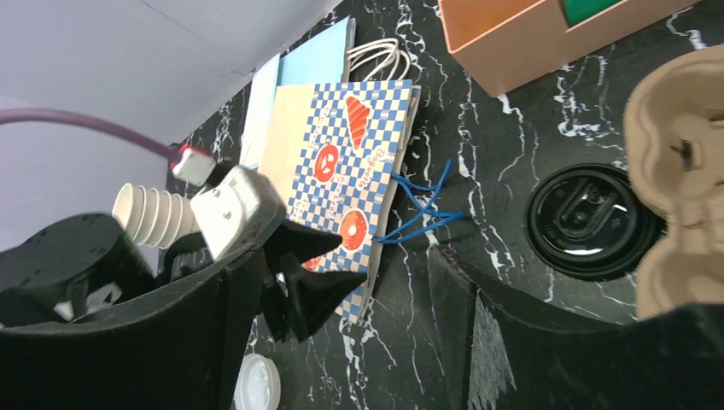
**Depth reading at the cardboard carrier @ (683, 171)? (Unit: cm) Roughly is fine.**
25

**is the surface at (634, 74) further away than 70 centimeters from cam**
no

**Which of these is closer to the viewer: the black lid @ (589, 218) or the surface at (71, 59)?**
black lid @ (589, 218)

**How far from the camera would you say the surface at (540, 35) is? (Unit: cm) Roughly is fine.**
30

